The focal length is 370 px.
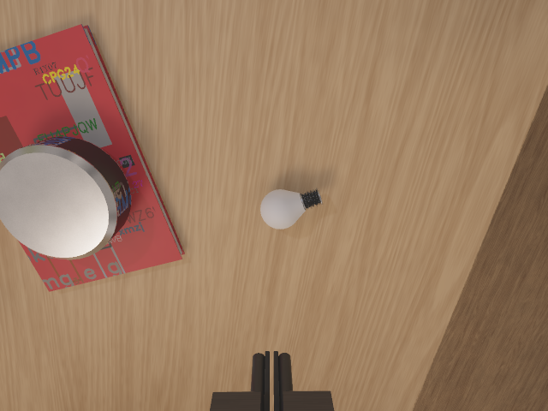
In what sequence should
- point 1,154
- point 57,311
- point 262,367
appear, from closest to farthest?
point 262,367
point 1,154
point 57,311

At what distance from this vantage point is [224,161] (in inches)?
11.21

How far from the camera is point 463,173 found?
284 millimetres

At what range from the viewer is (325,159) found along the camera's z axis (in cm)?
28.2

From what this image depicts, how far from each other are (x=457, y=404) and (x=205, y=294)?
132.6 centimetres

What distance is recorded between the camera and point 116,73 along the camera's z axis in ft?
0.86

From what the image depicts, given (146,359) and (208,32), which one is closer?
(208,32)

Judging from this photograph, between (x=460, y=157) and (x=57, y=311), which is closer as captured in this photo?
(x=460, y=157)

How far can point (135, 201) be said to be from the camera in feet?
0.95

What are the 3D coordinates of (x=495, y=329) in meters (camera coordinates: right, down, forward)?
(0.687, 0.384, 1.163)

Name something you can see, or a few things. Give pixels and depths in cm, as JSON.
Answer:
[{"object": "bulb", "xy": [287, 206], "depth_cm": 26.8}, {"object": "book", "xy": [92, 111], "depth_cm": 26.3}, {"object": "can", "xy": [63, 197], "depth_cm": 25.1}]

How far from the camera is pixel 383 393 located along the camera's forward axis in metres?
0.37

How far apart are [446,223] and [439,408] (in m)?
1.29

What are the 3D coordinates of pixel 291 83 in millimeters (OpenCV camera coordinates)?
(12, -85, 262)

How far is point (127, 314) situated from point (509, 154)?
0.34 metres

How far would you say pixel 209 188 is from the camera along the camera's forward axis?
0.962ft

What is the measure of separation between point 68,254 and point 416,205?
0.26 metres

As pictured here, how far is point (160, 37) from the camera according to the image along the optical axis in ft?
0.83
